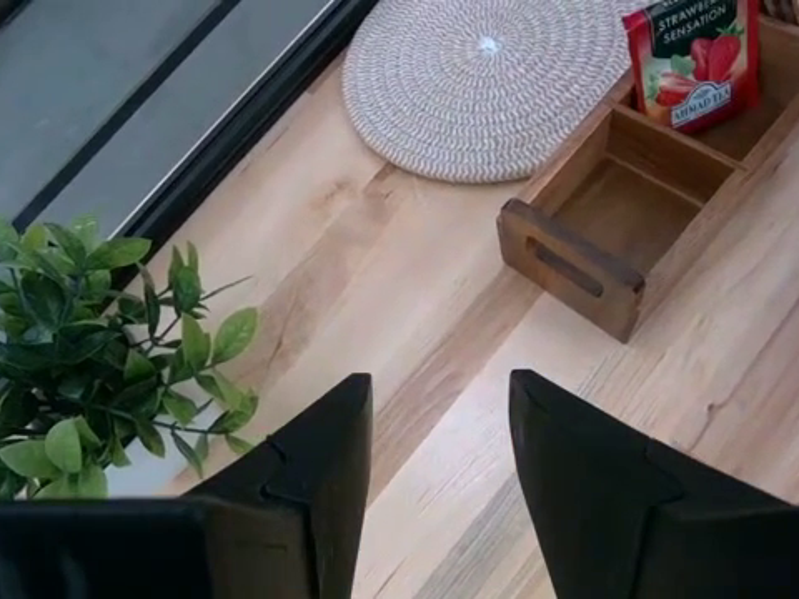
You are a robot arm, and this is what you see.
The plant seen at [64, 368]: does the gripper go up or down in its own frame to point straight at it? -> down
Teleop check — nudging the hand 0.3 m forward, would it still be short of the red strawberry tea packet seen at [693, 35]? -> No
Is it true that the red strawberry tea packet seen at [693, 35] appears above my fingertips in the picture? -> Yes
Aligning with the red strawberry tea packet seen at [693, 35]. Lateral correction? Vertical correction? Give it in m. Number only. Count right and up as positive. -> (0.130, 0.089)
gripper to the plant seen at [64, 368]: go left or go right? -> left
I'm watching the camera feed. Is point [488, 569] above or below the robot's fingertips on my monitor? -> Below
